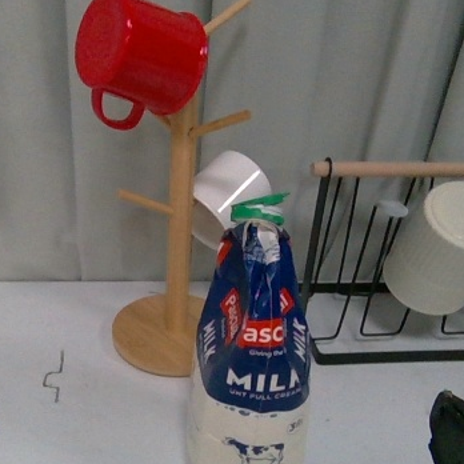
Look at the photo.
> When the wooden stand at pixel column 156, row 327 is moved to the green cap at pixel column 266, row 208, does it go right or left in the photo?
A: left
B: right
B
> in the photo, which way should the gripper shift sideways to get out of the way of the small white mug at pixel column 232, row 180?
A: left
B: right
A
> Going straight, would the gripper come within 1 cm of the cup?
A: No
B: Yes
A
> is the small white mug down or up from the cup in the photo? choose one
A: up
B: down
B
> Against the cup as a reference, what is the depth of the wooden stand at pixel column 156, row 327 relative to the camera? Choose farther or closer.
A: closer
B: farther
B
> To place the wooden stand at pixel column 156, row 327 at the cup, would a person move it down or up in the picture?
A: down
B: up
B
> Toward the wooden stand at pixel column 156, row 327 in the image: is the green cap at pixel column 266, row 208 moved up or down?
A: down
B: up
A
